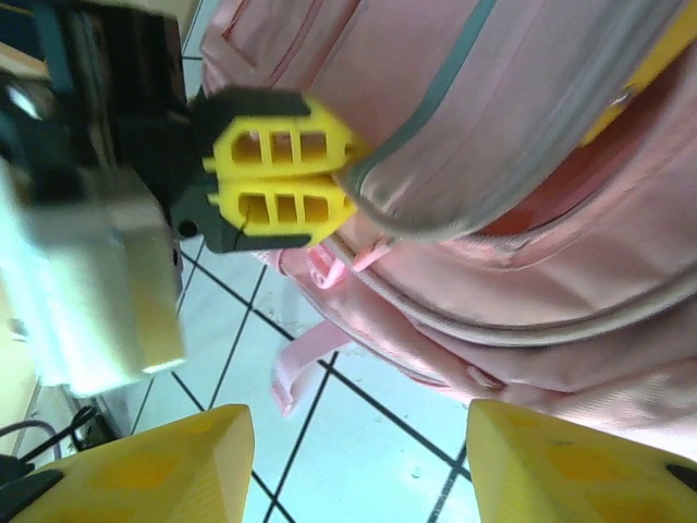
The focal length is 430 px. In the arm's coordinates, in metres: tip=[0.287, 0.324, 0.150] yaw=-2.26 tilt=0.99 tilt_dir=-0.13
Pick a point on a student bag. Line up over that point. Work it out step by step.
Student bag: at (545, 251)
Spot straight below the gripper: (547, 413)
Gap right in the image ≈ 0.028 m
Gap up in the image ≈ 0.051 m
Image right, in the arm's axes = (cos(yaw), sin(yaw)) = (cos(-2.26), sin(-2.26)) = (-0.636, -0.772)
Image up, in the arm's axes = (-sin(yaw), cos(yaw)) = (0.772, -0.636)
Move = gap right × image right + gap up × image up = 0.028 × (-0.636, -0.772) + 0.051 × (0.772, -0.636) = (0.022, -0.054) m
Goal = tip + move = (0.287, 0.324) + (0.022, -0.054) = (0.309, 0.270) m
Distance to move = √(0.022² + (-0.054)²) = 0.058 m
Lined up before moving (within 0.02 m)? 0.058 ≥ 0.02, so no
